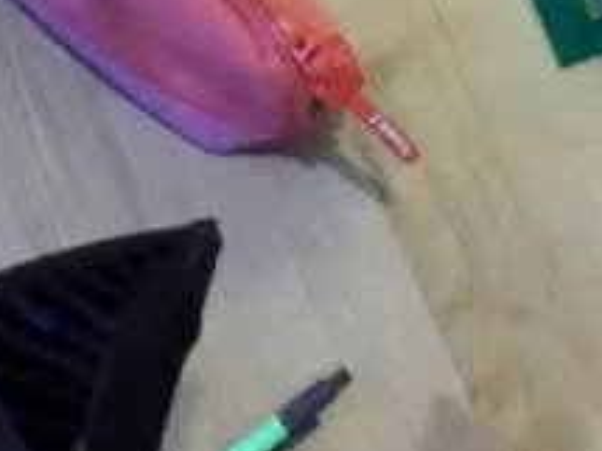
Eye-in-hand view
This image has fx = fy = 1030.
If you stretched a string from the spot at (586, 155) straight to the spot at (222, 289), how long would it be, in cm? Roughly 18.2 cm in a straight line.
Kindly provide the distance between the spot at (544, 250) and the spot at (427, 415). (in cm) About 9.2 cm apart.
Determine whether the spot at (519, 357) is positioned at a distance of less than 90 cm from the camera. yes
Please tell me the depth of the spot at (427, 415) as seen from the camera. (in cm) 43.3 cm from the camera.
